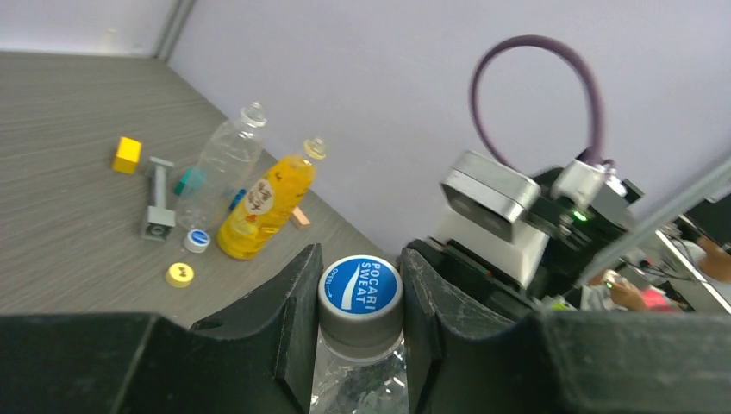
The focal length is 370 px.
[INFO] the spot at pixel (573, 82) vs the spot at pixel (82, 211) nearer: The spot at pixel (82, 211)
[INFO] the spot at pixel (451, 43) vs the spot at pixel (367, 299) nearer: The spot at pixel (367, 299)
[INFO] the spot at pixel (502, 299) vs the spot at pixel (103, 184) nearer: The spot at pixel (502, 299)
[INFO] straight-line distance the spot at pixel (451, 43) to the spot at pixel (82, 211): 25.3 in
